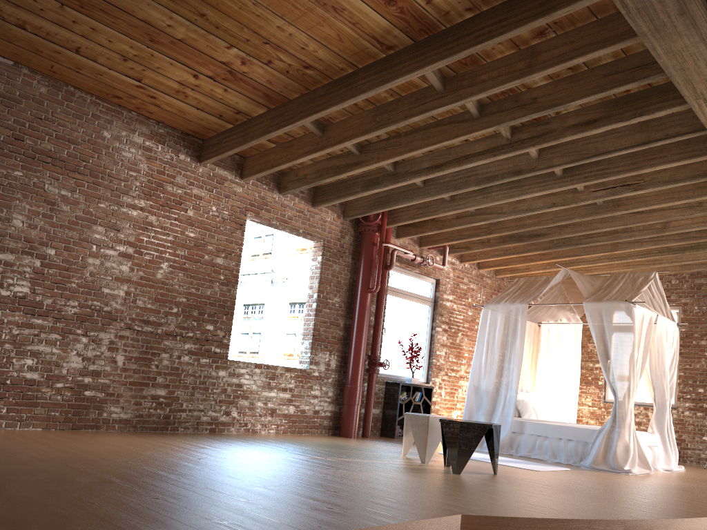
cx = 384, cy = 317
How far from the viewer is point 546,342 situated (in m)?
10.3

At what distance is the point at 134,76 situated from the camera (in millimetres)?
5786

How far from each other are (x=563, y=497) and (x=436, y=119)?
3851mm

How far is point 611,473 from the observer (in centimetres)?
717

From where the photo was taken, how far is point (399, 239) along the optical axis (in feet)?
31.6

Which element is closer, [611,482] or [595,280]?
[611,482]

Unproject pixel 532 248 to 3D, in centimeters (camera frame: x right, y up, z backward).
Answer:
(243, 114, -998)

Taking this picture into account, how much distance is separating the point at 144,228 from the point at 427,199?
341cm

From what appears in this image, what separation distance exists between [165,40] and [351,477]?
13.0ft

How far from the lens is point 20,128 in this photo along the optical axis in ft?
18.7

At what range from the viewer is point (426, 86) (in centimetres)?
563

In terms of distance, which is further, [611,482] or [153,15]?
[611,482]

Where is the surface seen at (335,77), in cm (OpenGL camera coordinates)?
(-46, 220, -558)

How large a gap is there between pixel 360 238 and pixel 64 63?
14.6 ft

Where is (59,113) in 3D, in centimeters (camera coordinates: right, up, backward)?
(-318, 200, -595)

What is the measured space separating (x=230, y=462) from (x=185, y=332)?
2.44 m

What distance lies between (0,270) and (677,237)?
862 cm

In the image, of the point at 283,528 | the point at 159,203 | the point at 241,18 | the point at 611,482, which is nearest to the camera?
the point at 283,528

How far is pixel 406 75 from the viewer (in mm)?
4992

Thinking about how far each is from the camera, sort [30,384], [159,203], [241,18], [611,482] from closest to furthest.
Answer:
[241,18], [30,384], [611,482], [159,203]

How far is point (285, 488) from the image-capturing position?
3980mm

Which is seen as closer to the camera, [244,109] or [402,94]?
[402,94]

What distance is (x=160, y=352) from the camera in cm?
672
